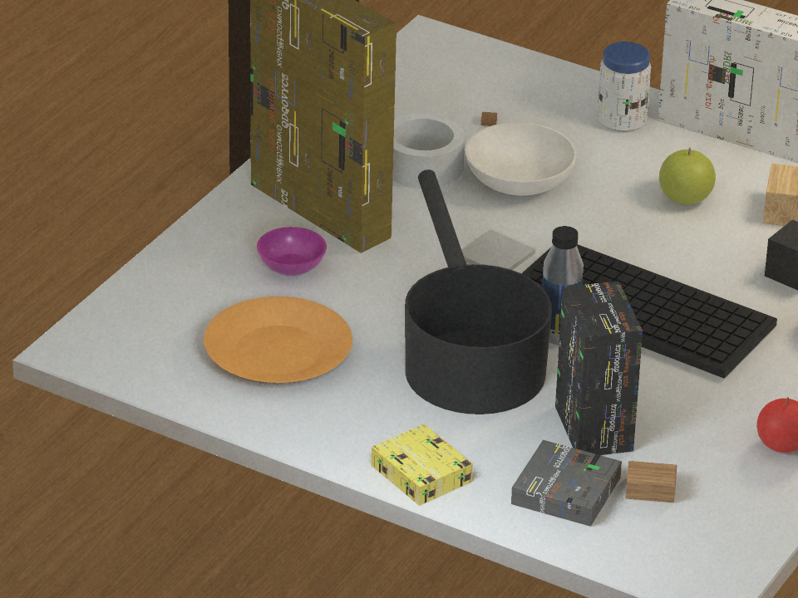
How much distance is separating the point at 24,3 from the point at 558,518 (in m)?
2.922

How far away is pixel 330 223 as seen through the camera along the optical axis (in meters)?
4.174

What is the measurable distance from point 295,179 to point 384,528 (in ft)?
3.472

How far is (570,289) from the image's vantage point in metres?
3.799

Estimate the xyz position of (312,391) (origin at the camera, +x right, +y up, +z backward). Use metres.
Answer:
(-0.100, -0.107, -3.914)

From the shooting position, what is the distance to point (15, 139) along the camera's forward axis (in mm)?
6001

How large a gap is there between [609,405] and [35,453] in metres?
1.676

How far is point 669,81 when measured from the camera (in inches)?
172.39

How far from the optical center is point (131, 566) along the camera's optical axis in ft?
16.521

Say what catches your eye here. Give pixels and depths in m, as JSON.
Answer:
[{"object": "bowl", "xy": [520, 158], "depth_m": 4.325}, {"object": "box", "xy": [566, 482], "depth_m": 3.743}]

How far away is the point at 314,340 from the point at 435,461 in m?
0.295

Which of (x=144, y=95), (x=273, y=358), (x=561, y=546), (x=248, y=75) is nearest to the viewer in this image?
(x=561, y=546)

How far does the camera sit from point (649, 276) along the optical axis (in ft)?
13.427

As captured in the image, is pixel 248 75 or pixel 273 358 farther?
pixel 248 75

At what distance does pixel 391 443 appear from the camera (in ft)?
12.440

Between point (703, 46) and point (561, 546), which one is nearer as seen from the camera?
point (561, 546)

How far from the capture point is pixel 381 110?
4055 millimetres

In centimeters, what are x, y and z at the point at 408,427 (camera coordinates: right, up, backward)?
(1.1, -14.7, -386.2)
